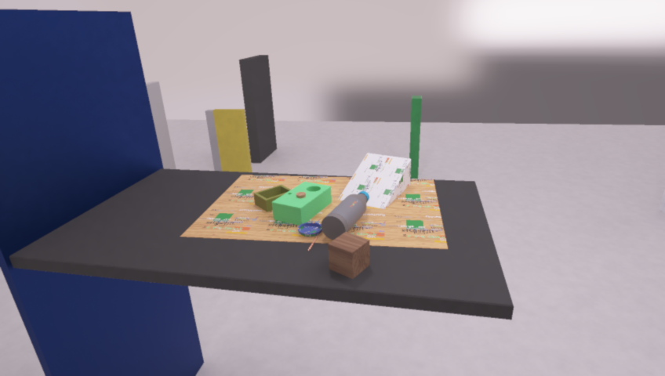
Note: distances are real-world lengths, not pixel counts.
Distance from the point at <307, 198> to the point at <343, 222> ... 15 cm
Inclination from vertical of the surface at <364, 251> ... 0 deg
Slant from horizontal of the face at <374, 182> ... 23 deg
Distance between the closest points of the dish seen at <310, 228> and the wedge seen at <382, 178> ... 15 cm
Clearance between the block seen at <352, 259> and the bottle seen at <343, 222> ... 5 cm
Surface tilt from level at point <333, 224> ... 90 deg
